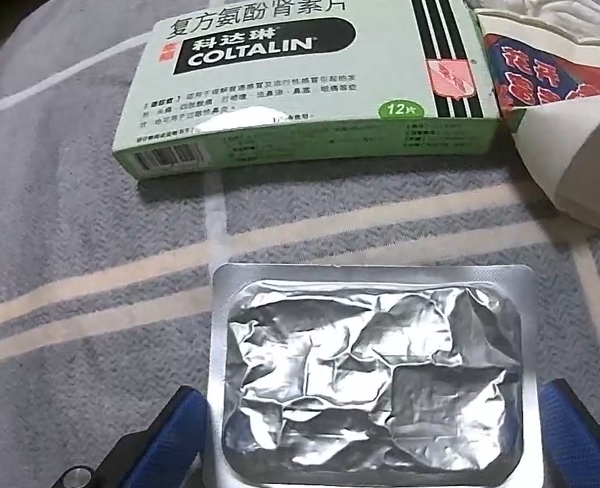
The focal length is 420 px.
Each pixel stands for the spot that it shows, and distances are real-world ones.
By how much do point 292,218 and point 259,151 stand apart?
25mm

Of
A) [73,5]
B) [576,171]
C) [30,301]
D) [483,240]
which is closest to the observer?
[576,171]

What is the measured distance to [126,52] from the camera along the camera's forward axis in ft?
0.57

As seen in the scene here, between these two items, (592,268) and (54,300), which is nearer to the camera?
(592,268)

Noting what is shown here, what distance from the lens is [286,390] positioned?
0.355 feet

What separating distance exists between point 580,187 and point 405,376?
7.6 centimetres

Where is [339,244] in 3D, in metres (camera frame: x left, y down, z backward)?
(-0.012, 0.000, -0.126)

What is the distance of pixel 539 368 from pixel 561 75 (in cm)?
9.9

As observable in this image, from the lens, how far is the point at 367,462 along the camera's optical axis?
98 mm

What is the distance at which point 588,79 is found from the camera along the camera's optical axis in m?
0.11

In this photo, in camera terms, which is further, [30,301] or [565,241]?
[30,301]

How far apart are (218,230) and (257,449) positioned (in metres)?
0.07

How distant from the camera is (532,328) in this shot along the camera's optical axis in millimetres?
107

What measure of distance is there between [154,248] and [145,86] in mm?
58

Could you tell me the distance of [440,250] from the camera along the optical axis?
0.394 feet

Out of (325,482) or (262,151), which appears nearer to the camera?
(325,482)

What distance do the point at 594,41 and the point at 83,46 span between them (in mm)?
241

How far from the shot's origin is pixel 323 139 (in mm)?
127

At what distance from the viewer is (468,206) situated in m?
0.12

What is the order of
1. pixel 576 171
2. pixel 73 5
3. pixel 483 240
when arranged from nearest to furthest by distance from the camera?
pixel 576 171, pixel 483 240, pixel 73 5

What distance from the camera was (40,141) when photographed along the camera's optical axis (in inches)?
6.54

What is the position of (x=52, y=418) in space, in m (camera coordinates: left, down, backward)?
(0.093, 0.059, -0.122)

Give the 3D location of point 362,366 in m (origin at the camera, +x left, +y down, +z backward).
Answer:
(-0.016, 0.033, -0.106)
